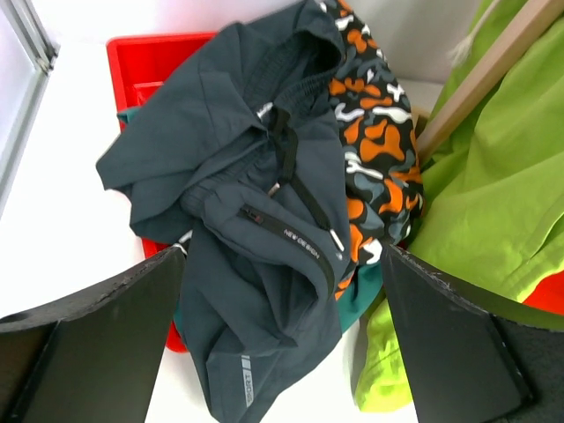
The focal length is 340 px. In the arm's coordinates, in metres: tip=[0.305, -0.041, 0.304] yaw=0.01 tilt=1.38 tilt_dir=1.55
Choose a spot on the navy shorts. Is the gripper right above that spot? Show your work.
Navy shorts: pixel (255, 220)
Spot straight below the gripper: (246, 324)
Offset right in the picture ≈ 0.001 m
Offset up in the picture ≈ 0.078 m
Picture right, in the arm's axes = (cos(yaw), sin(yaw)) = (cos(0.01), sin(0.01)) = (1.000, 0.010)
Picture up, in the arm's axes = (-sin(yaw), cos(yaw)) = (-0.010, 1.000)
Move = offset right * picture right + offset up * picture up = 0.001 * (1.000, 0.010) + 0.078 * (-0.010, 1.000) = (0.000, 0.078) m
Goal = tip + move = (0.305, -0.041) + (0.000, 0.078) = (0.305, 0.037) m
Distance to move = sqrt(0.000^2 + 0.078^2) = 0.078 m
Lined up (within 0.02 m)? 0.078 >= 0.02, so no
